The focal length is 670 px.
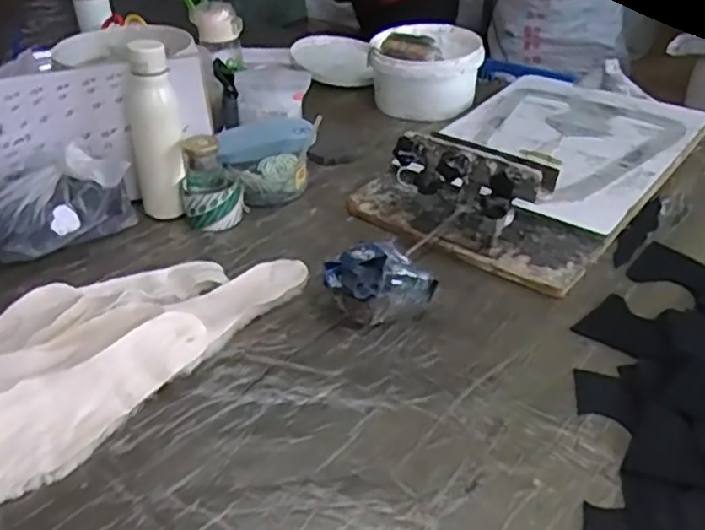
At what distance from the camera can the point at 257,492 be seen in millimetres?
580

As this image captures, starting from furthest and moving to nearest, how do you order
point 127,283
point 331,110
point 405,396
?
point 331,110 → point 127,283 → point 405,396

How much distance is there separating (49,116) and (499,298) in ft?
2.13

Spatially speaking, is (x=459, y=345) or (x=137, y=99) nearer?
(x=459, y=345)

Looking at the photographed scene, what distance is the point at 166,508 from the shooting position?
22.50 inches

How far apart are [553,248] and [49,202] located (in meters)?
0.65

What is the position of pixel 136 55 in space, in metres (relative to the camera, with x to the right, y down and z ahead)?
(-0.277, -0.268, 0.855)

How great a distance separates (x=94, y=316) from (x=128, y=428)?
158 millimetres

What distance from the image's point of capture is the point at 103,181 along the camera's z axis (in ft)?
2.80

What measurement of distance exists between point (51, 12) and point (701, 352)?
1.90m

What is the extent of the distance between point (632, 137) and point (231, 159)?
0.63 meters

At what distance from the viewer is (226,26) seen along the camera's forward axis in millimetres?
1096

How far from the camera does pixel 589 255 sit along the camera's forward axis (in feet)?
2.81

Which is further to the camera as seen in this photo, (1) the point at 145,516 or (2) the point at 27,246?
(2) the point at 27,246

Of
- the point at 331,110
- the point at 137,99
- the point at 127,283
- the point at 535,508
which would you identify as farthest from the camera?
the point at 331,110

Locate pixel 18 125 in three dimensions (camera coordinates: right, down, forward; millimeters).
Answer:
(-455, -190, 909)

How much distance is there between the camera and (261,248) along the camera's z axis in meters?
0.91

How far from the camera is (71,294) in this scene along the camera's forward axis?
2.519 ft

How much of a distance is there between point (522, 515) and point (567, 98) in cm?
86.2

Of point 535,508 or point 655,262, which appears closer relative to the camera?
point 535,508

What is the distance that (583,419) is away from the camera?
63.9 centimetres

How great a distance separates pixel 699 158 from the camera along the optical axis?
105.3cm

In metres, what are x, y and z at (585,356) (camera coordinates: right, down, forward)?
(0.247, 0.097, 0.708)
